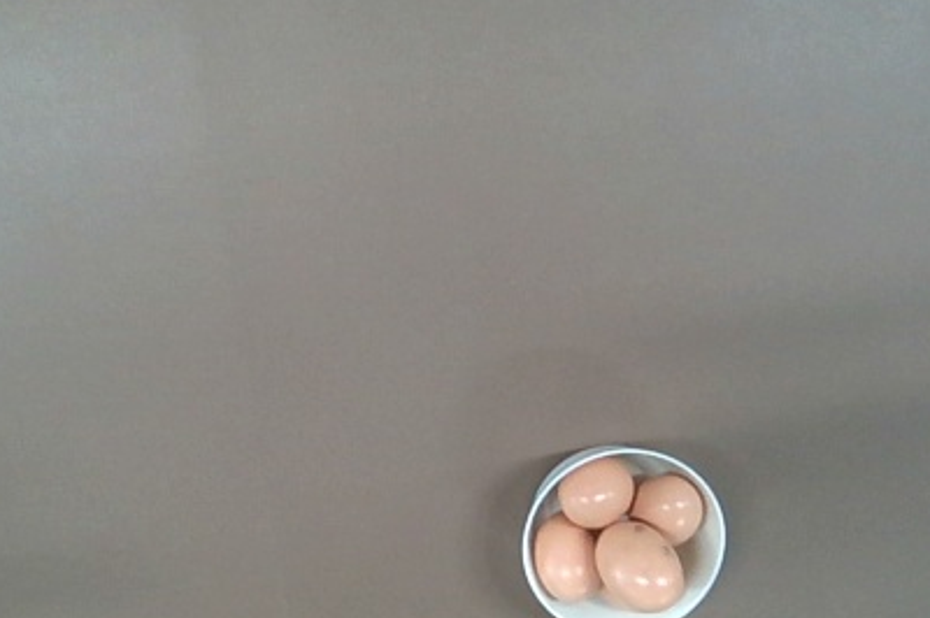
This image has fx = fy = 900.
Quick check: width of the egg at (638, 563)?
Roughly 4.2 cm.
